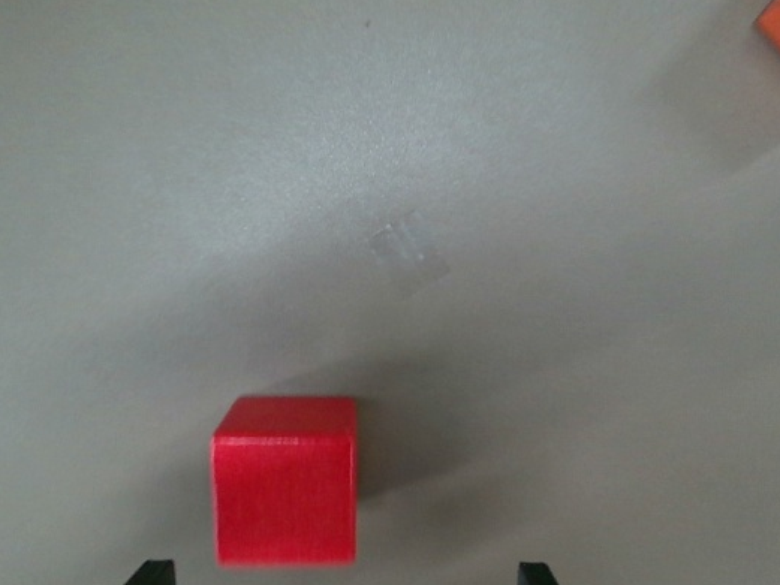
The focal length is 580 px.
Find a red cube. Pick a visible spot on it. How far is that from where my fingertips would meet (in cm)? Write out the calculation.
Where the fingertips would meet: pixel (348, 575), depth ≈ 16.4 cm
Red cube: pixel (283, 479), depth ≈ 20.0 cm
Forward = object depth − fingertip depth = 20.0 − 16.4 = 3.6 cm
Right of the fingertips ≈ -2.5 cm
Down from the fingertips ≈ -2.0 cm
Distance = √(forward² + right² + down²) = √(3.6² + (-2.5)² + (-2.0)²) = 4.8 cm
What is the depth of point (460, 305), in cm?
24.2
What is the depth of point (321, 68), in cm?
22.0
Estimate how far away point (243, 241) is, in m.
0.231
